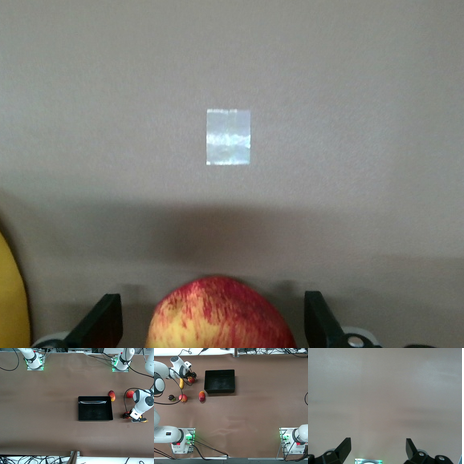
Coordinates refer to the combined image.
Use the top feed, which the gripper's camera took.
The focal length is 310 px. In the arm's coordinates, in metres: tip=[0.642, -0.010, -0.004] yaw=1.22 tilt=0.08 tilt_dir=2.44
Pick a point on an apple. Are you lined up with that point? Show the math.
Apple: pixel (220, 326)
Where the gripper would land: (214, 299)
Gap right in the picture ≈ 0.005 m
Gap up in the picture ≈ 0.008 m, after correcting for the viewing angle (in raw pixels, the point is below the landing spot)
Picture right, in the arm's axes = (cos(yaw), sin(yaw)) = (cos(1.22), sin(1.22)) = (0.344, 0.939)
Picture up, in the arm's axes = (-sin(yaw), cos(yaw)) = (-0.939, 0.344)
Move = gap right × picture right + gap up × picture up = 0.005 × (0.344, 0.939) + 0.008 × (-0.939, 0.344) = (-0.006, 0.007) m
Target = tip + move = (0.642, -0.010) + (-0.006, 0.007) = (0.636, -0.003) m
Distance to move = √((-0.006)² + 0.007²) = 0.009 m
Lined up (within 0.02 m)? 0.009 < 0.02, so yes
